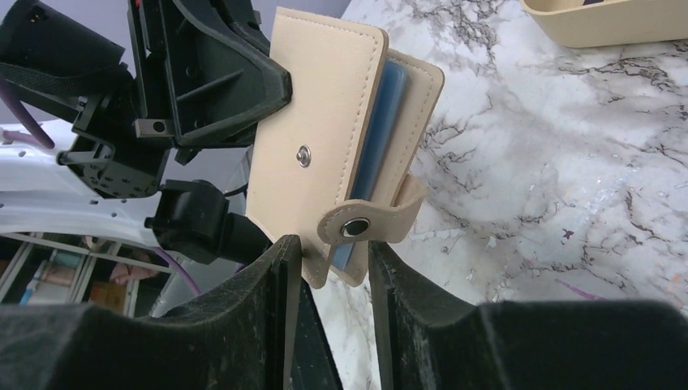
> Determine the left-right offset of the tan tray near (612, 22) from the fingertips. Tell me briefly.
152 millimetres right or so.
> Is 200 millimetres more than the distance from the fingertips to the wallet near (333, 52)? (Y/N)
Y
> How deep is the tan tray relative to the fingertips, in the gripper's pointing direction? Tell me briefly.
114 millimetres in the pointing direction.
